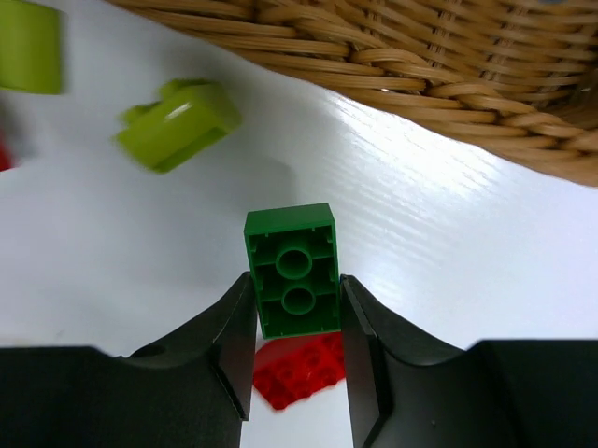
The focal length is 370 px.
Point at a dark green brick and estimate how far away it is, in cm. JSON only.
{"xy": [290, 242], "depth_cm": 13.4}
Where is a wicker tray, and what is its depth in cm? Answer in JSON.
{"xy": [470, 69], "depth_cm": 14.9}
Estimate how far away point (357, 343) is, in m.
0.099
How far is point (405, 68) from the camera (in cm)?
10.1
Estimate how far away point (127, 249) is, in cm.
18.6
